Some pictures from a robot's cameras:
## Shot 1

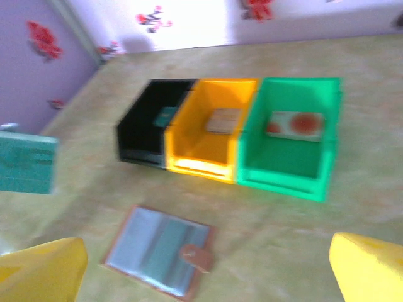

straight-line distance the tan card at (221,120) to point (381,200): 28 centimetres
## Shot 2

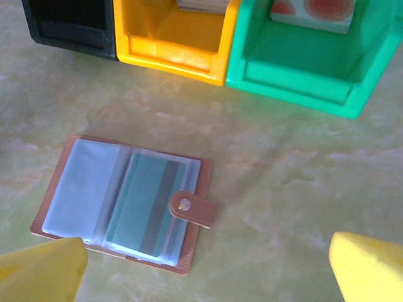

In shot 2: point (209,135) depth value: 25 centimetres
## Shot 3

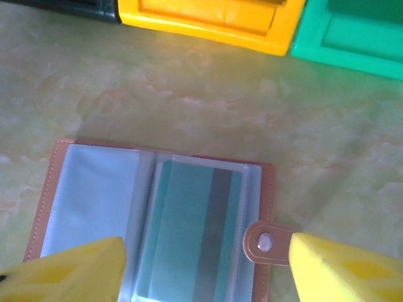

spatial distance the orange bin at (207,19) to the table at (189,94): 5 centimetres
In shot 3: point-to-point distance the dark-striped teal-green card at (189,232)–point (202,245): 1 centimetre
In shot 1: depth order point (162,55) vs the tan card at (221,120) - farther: Point (162,55)
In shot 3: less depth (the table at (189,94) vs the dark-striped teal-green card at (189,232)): The dark-striped teal-green card
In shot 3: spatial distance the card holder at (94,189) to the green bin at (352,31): 19 centimetres
